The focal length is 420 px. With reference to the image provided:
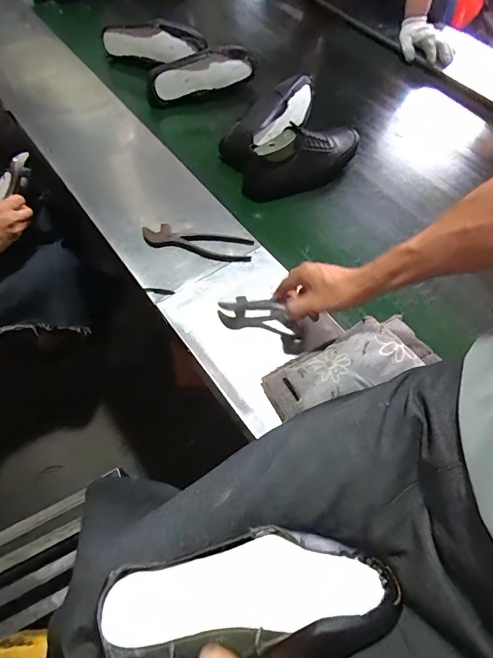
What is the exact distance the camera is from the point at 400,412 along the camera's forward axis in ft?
1.386

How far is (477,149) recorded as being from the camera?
44.54 inches

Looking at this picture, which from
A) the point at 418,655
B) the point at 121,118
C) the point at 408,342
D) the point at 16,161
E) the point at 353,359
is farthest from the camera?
the point at 121,118

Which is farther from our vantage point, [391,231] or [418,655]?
[391,231]

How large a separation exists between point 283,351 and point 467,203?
1.023 ft

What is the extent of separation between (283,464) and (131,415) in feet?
3.239

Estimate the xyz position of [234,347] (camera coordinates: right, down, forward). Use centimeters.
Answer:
(-1.8, 2.9, 64.5)

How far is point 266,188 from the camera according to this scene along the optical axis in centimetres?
82.6

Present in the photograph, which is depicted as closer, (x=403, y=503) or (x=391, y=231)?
(x=403, y=503)

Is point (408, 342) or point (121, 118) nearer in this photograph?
point (408, 342)

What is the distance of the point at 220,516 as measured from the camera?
42.1 centimetres

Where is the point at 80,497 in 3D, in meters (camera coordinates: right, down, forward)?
(-0.380, 0.384, 0.949)

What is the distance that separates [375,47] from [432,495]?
1.438 m

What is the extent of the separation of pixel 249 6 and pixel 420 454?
2528mm

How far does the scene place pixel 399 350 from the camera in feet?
1.928

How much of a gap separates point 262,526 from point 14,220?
71.7 centimetres

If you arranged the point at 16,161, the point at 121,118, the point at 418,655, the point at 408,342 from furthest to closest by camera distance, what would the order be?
the point at 121,118 → the point at 16,161 → the point at 408,342 → the point at 418,655

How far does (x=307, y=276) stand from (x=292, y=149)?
352 millimetres

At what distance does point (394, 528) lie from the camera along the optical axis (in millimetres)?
405

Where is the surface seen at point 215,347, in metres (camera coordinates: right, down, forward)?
(-0.048, 0.029, 0.642)

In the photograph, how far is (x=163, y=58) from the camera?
1062 mm

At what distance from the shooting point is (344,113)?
1.353 metres

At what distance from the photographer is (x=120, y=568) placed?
14.96 inches
